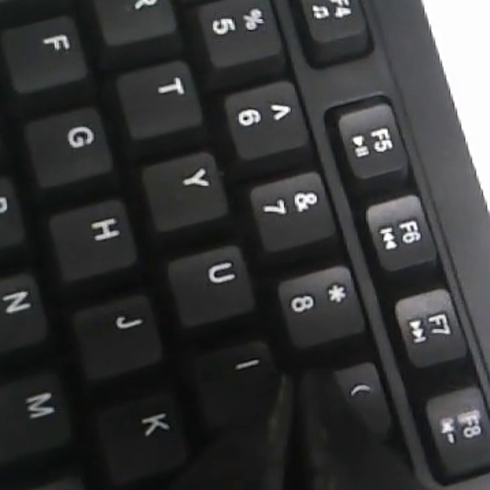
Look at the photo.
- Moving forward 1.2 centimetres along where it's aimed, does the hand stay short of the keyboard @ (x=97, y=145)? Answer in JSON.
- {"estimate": true}
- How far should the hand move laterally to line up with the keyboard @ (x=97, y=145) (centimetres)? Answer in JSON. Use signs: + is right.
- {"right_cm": -3.8}
